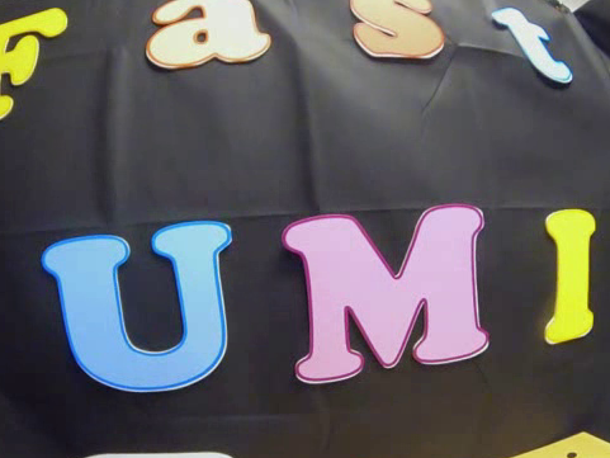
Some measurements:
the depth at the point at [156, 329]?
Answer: The camera is 24.2 inches from the point at [156, 329].
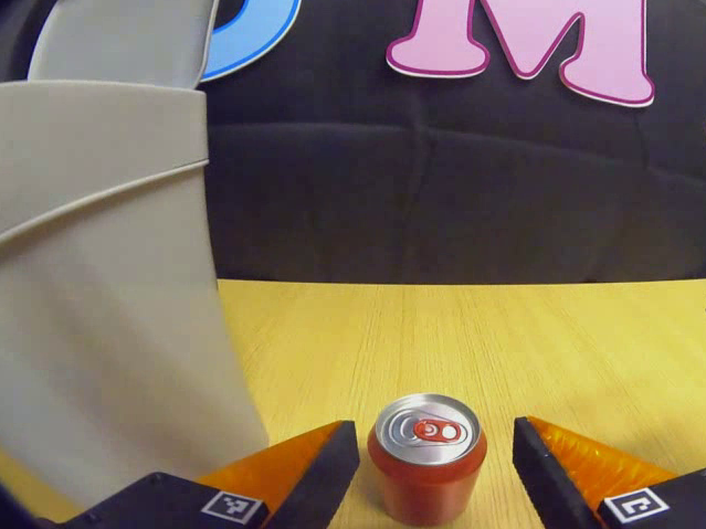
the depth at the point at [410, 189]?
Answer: The camera is 16.6 inches from the point at [410, 189].
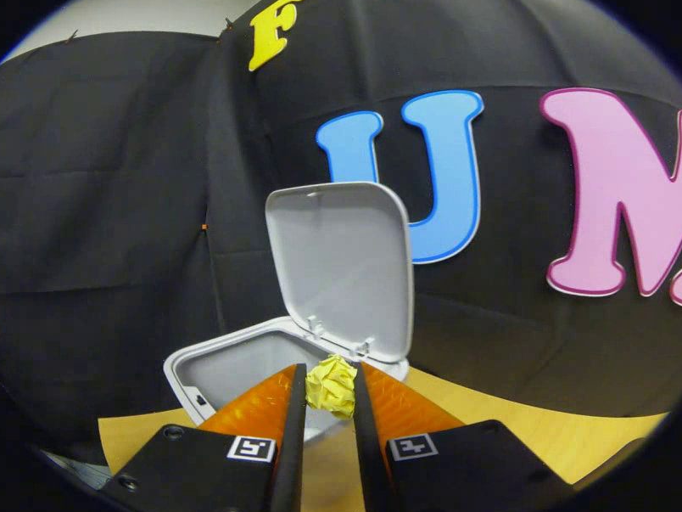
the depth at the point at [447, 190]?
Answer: The camera is 15.5 inches from the point at [447, 190].
